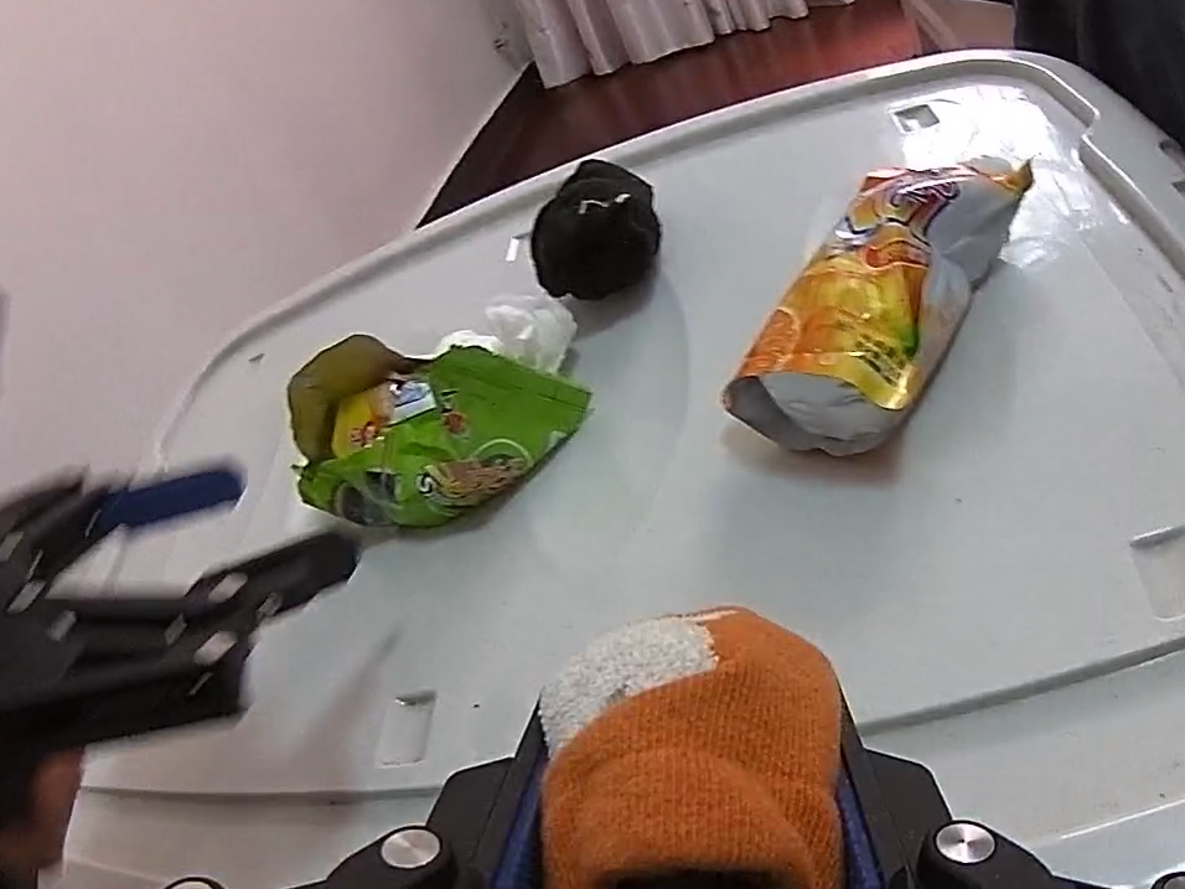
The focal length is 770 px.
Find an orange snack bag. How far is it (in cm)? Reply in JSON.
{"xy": [872, 318], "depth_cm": 21.1}
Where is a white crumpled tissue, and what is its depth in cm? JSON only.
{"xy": [531, 330], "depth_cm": 29.6}
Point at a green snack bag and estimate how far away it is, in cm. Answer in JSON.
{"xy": [438, 454], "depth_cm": 25.7}
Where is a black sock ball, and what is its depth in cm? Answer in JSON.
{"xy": [599, 231], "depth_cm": 30.9}
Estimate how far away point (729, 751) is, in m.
0.085
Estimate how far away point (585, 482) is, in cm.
26.9
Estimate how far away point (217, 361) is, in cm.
50.7
